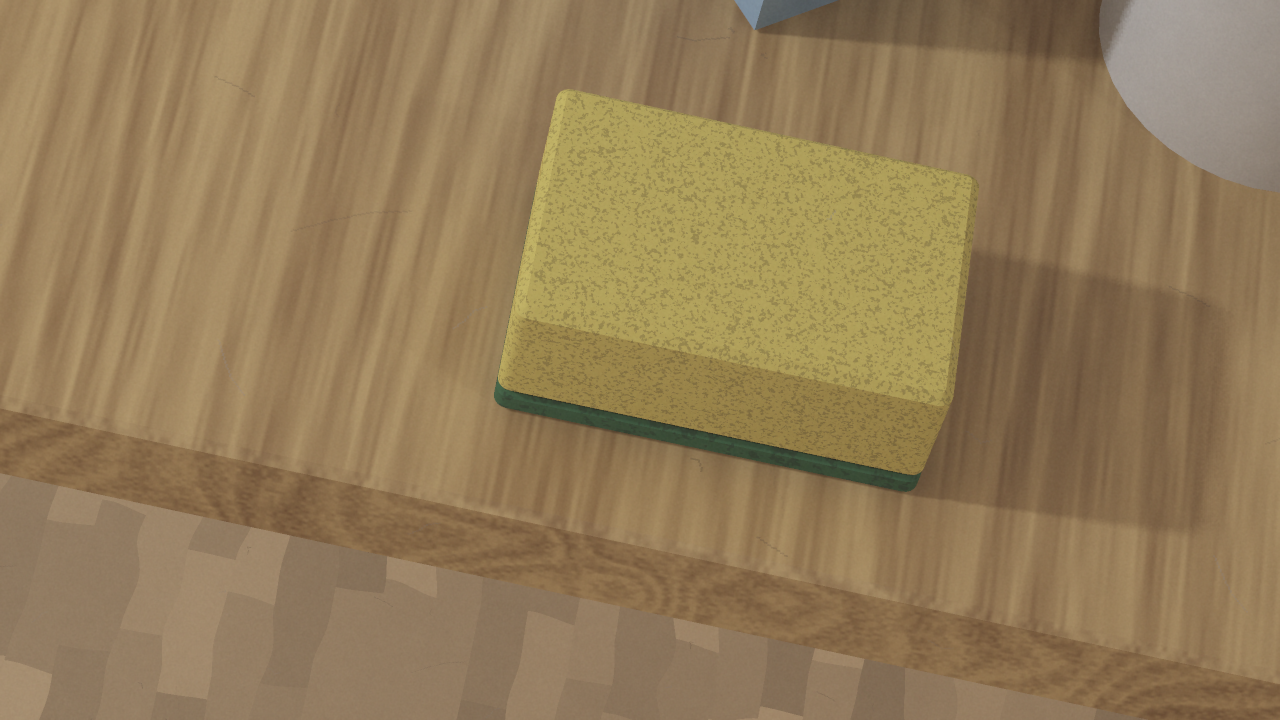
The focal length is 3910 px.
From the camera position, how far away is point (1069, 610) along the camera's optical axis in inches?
32.26

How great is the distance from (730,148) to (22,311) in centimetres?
15.2

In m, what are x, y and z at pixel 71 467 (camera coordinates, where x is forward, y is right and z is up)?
(0.823, -0.120, -0.023)

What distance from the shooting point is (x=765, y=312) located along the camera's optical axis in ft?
2.632

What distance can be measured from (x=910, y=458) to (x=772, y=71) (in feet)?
0.368

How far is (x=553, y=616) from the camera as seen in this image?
1493mm

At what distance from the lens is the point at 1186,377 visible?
0.856 metres

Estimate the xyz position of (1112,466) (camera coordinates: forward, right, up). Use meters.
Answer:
(0.841, 0.101, -0.023)

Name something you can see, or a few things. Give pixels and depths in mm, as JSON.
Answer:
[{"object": "sponge", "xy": [740, 291], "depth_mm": 804}]

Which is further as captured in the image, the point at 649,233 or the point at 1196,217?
the point at 1196,217

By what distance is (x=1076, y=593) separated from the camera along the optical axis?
2.697 feet

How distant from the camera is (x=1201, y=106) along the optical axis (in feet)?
2.866

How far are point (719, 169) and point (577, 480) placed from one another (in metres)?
0.072

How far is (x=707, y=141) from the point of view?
32.42 inches

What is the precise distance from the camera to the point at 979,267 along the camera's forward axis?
86.4 cm

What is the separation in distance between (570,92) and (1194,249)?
15.1cm

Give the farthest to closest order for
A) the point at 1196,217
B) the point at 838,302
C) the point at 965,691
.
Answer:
the point at 965,691 → the point at 1196,217 → the point at 838,302

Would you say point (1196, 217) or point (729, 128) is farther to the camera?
point (1196, 217)
